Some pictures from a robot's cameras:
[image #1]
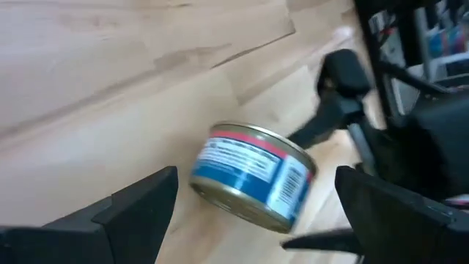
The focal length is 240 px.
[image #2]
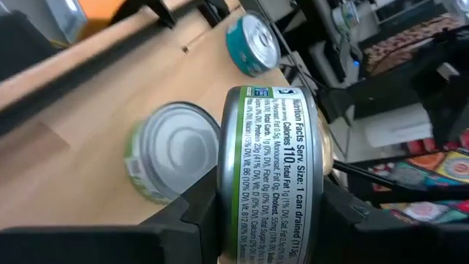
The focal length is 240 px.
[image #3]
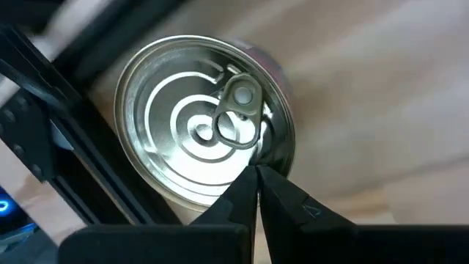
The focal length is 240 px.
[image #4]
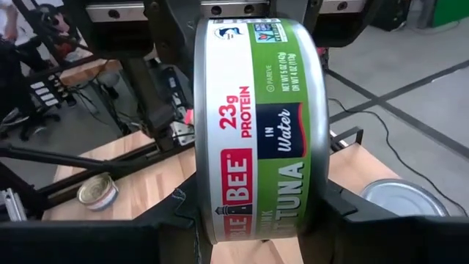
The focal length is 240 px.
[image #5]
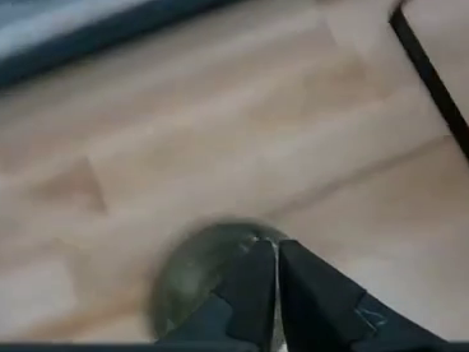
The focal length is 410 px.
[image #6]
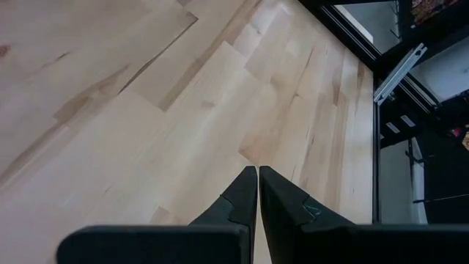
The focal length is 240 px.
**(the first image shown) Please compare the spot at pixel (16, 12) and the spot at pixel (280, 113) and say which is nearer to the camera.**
the spot at pixel (16, 12)

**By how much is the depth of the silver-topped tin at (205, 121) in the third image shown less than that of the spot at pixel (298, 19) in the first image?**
19.0 centimeters

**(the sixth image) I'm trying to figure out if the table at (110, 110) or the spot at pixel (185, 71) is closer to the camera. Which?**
the table at (110, 110)

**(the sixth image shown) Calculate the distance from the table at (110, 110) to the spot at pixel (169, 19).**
roughly 15.1 centimeters

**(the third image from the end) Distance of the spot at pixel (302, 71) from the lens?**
roughly 6.1 centimeters

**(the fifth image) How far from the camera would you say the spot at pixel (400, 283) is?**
roughly 24.3 centimeters

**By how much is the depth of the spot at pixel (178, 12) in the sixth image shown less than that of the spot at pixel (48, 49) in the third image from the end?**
125.4 centimeters

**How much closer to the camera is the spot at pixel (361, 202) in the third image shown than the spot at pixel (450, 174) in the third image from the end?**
121.3 centimeters

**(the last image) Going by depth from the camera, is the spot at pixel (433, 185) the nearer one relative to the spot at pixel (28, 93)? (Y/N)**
N

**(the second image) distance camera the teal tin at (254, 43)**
roughly 32.1 centimeters

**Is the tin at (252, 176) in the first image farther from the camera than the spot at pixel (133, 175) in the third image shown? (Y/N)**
N

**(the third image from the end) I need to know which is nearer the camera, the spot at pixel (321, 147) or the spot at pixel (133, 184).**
the spot at pixel (321, 147)

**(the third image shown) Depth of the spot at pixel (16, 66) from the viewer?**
roughly 14.1 centimeters

